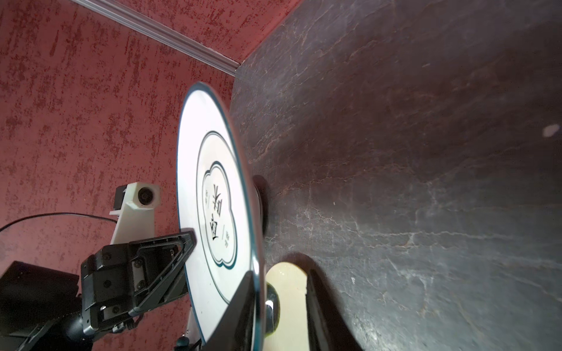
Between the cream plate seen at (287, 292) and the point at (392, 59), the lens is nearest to the point at (392, 59).
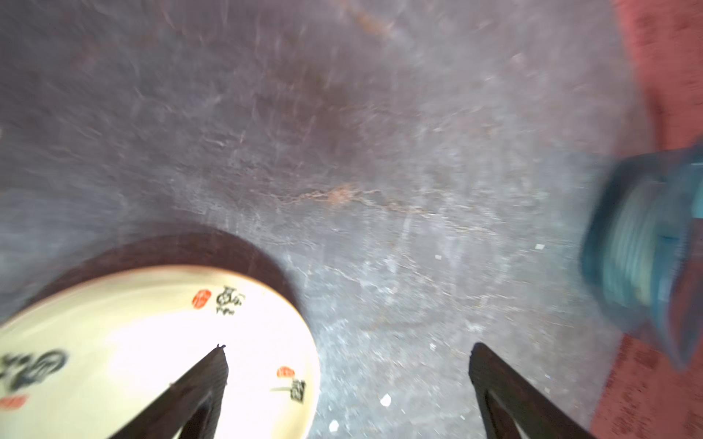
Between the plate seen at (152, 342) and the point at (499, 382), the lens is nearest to the point at (499, 382).
